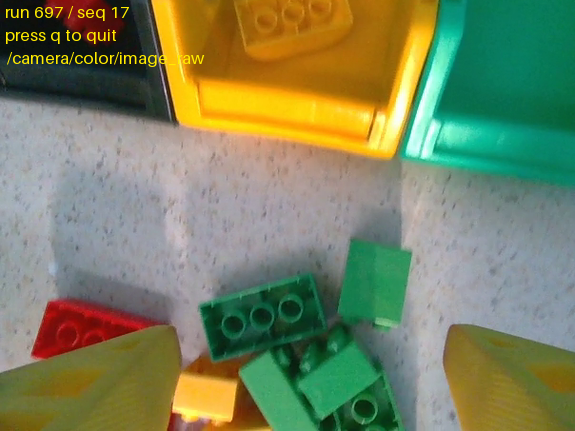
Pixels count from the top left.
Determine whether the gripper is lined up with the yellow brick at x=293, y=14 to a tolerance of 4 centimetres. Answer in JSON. {"value": false}
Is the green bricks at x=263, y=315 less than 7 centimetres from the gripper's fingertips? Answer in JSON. {"value": false}
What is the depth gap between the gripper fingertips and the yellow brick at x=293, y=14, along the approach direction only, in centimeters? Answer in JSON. {"value_cm": 17}
